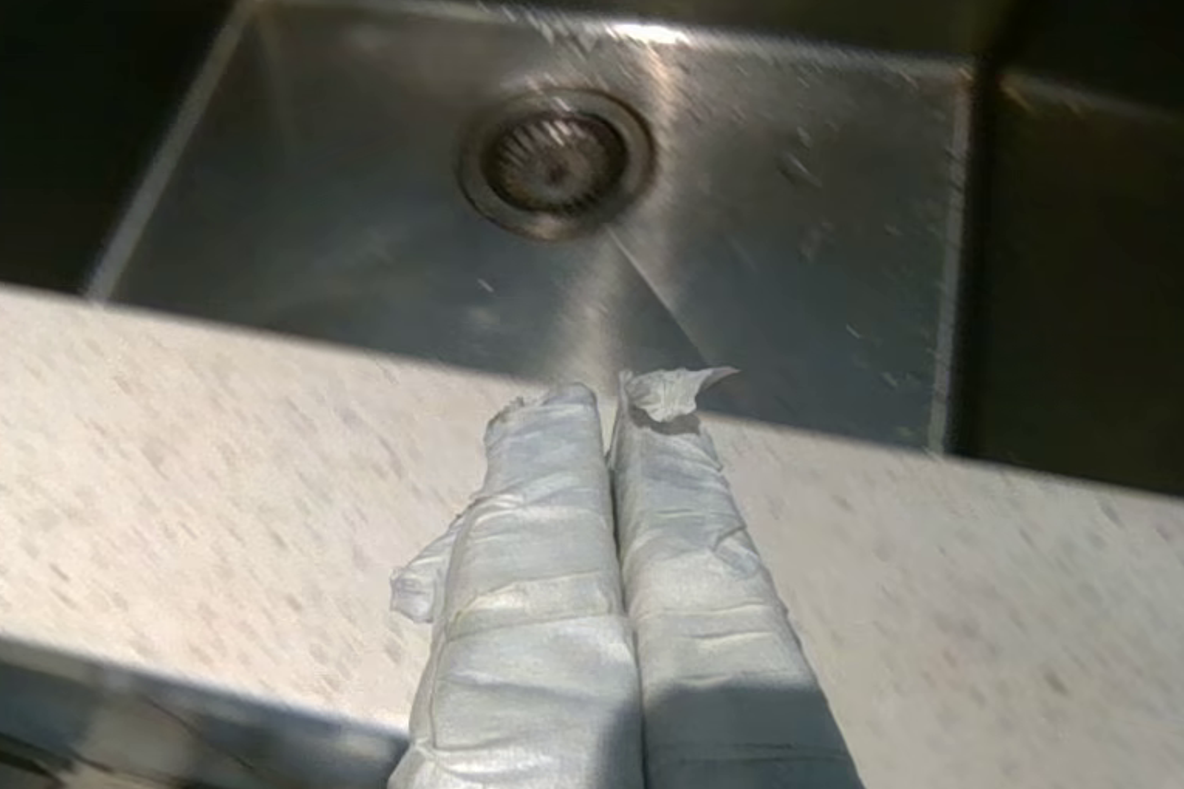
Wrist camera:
the strainer drain real width = 11.4cm
the strainer drain camera depth = 60.4cm
